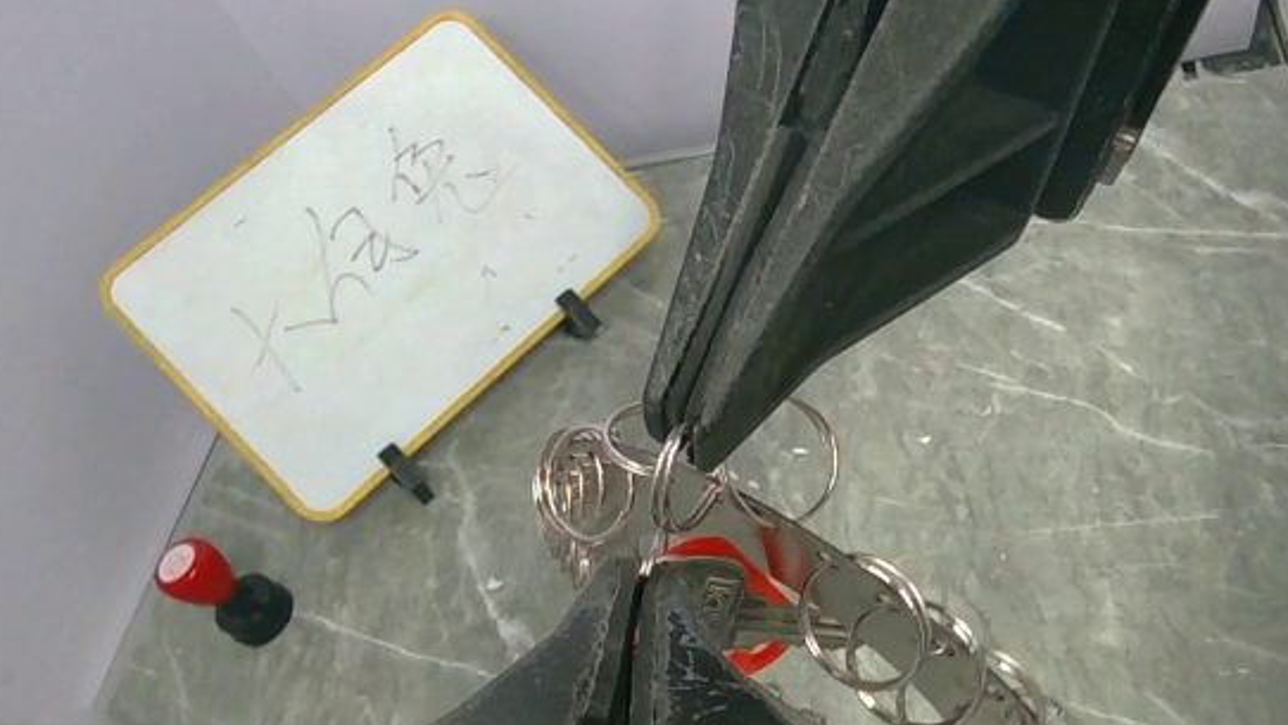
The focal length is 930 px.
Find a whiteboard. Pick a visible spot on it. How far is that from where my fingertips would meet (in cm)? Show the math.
Where the fingertips would meet: pixel (692, 594), depth ~ 14.9 cm
Whiteboard: pixel (379, 267), depth ~ 58.7 cm
Ahead = object depth - fingertip depth = 58.7 - 14.9 = 43.8 cm
Right of the fingertips ~ -19.4 cm
Down from the fingertips ~ -15.1 cm
Straight-line distance = sqrt(ahead**2 + right**2 + down**2) = sqrt(43.8**2 + (-19.4)**2 + (-15.1)**2) = 50.2 cm
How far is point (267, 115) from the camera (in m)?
0.737
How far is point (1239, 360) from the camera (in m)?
0.458
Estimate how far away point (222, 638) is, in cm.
57.2
